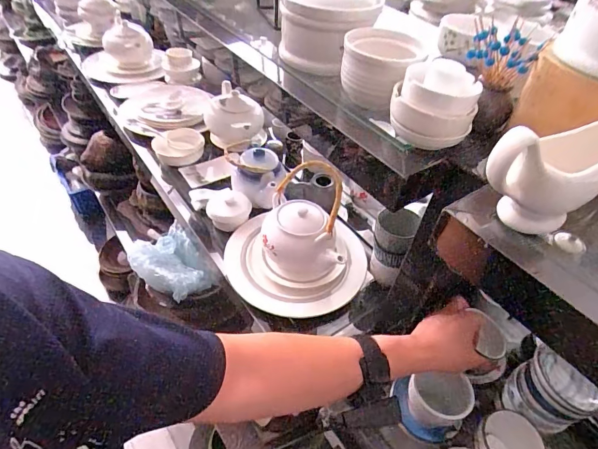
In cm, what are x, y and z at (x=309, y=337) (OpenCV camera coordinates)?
(1.2, 12.6, 42.8)

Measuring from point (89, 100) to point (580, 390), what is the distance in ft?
5.514

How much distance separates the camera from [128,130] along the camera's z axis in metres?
1.047

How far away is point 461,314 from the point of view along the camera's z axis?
1.684 feet

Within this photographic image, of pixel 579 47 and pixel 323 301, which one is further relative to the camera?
pixel 323 301

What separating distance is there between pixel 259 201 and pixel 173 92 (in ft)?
1.889

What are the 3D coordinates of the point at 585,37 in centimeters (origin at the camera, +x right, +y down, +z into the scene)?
(25.0, -16.3, 33.2)

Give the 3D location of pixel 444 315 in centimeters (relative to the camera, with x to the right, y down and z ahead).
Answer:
(19.6, 12.3, 51.6)

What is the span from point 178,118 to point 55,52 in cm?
135.3

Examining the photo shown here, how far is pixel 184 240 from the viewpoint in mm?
901

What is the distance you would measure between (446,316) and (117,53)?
4.535 ft

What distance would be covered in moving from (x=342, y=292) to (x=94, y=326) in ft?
1.509

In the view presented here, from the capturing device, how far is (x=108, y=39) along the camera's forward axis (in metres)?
1.390

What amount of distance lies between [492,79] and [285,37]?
0.331 m

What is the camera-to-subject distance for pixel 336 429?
0.547 metres

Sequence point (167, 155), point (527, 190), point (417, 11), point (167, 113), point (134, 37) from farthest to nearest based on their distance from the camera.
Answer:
point (417, 11) → point (134, 37) → point (167, 113) → point (167, 155) → point (527, 190)

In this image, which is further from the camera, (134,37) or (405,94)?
(134,37)

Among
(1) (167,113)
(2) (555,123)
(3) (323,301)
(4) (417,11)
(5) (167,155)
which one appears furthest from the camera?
(4) (417,11)

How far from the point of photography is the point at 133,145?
3.441 ft

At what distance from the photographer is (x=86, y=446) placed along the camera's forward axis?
0.263m

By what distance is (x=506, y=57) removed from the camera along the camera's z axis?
38.4 centimetres

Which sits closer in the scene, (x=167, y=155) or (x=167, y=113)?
(x=167, y=155)

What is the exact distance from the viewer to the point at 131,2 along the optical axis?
7.026 feet
